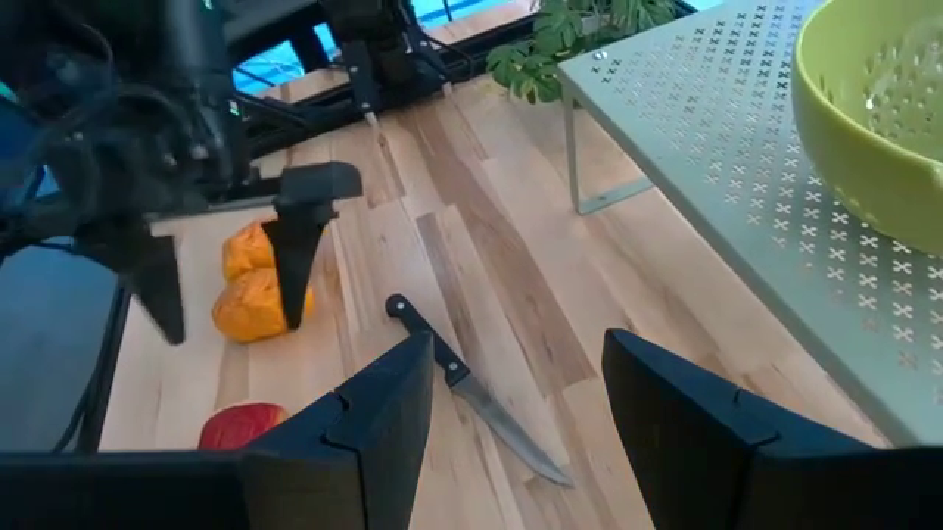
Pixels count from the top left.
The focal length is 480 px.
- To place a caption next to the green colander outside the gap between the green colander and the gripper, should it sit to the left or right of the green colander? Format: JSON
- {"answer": "right"}
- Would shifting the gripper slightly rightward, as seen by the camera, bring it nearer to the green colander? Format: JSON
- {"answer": "yes"}
